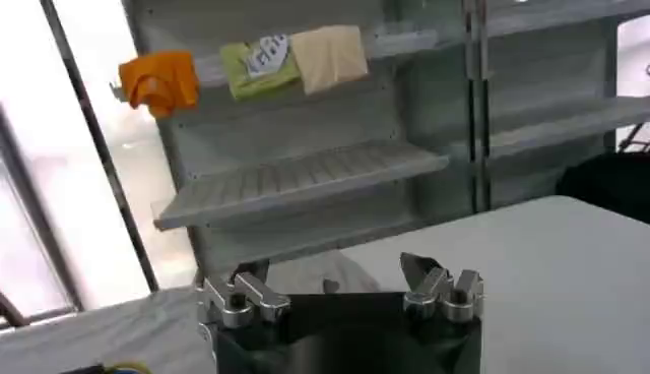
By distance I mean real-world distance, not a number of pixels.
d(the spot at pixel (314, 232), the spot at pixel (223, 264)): 15.6 inches
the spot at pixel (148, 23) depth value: 46.0 inches
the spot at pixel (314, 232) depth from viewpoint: 55.9 inches
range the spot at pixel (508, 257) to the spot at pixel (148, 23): 52.3 inches
